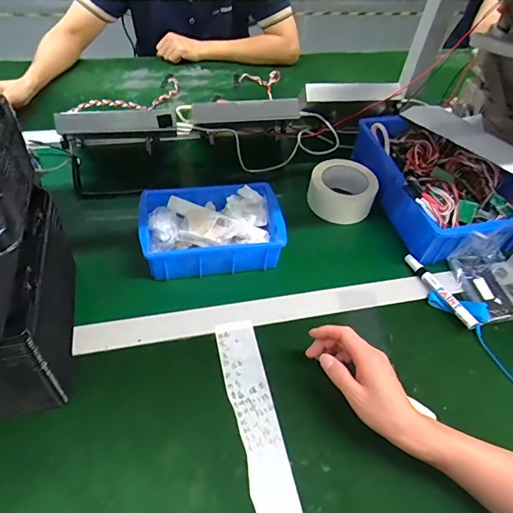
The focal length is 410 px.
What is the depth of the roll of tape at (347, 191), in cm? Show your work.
Endpoints: (307, 191), (378, 190)
Real size ≈ 12.5 cm
Size in the image = √((378 − 307)² + (191 − 190)²) = 71 px
Distance = focal length × real size ÷ size in the image = 410 × 12.5 ÷ 71 = 72.2 cm
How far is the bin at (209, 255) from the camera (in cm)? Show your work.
Endpoints: (138, 236), (285, 222)
Real size ≈ 22.2 cm
Size in the image = √((285 − 138)² + (236 − 222)²) = 148 px
Distance = focal length × real size ÷ size in the image = 410 × 22.2 ÷ 148 = 61.5 cm
